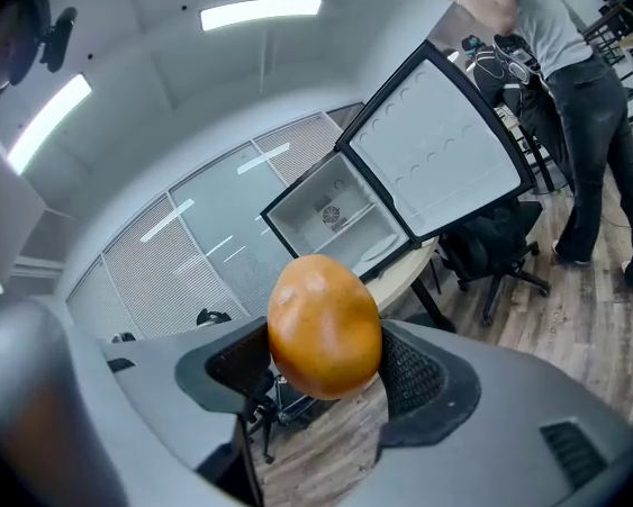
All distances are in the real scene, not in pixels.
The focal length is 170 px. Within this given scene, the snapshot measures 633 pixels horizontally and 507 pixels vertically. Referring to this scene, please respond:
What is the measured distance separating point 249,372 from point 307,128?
245.9cm

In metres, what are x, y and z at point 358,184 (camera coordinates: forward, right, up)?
(0.670, 0.176, 0.290)

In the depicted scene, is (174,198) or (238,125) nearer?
(174,198)

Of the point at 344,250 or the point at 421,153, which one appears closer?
the point at 421,153

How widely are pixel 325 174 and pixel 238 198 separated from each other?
1278 millimetres

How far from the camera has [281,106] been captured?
5.960 feet

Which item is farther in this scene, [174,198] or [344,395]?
[174,198]

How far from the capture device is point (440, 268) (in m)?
1.408

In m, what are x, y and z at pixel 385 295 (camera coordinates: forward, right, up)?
(0.487, 0.206, -0.128)

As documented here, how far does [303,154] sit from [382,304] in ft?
6.333

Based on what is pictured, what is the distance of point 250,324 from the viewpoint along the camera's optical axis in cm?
7.7

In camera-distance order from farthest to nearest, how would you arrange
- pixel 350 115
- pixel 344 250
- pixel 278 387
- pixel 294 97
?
pixel 350 115 → pixel 294 97 → pixel 278 387 → pixel 344 250

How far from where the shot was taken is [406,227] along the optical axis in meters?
0.531

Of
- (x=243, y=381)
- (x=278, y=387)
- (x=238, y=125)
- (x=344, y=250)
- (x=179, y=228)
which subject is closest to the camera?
(x=243, y=381)

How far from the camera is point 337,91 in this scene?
6.695 ft

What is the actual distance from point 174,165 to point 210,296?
1.504 metres

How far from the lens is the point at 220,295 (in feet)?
4.810

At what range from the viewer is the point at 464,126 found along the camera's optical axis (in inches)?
10.11

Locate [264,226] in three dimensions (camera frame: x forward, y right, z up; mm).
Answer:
(1621, -510, 261)

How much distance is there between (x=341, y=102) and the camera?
2034 mm

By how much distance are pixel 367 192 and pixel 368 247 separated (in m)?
0.278

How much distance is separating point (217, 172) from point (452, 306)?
248.4cm

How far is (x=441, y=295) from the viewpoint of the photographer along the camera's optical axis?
1.180 m
